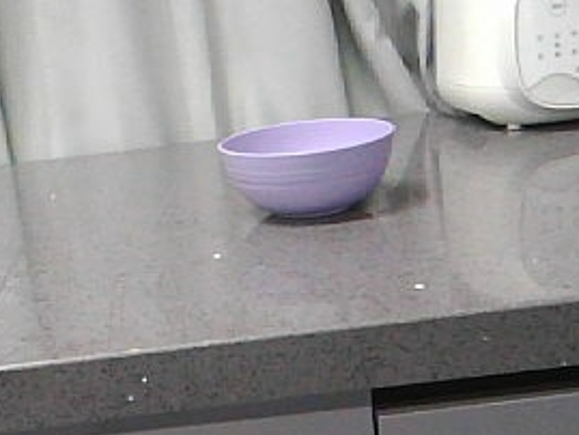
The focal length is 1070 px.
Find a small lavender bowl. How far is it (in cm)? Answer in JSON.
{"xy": [311, 166], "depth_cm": 76.3}
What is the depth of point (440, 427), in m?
0.62
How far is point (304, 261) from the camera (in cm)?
71.4
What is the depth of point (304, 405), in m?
0.62
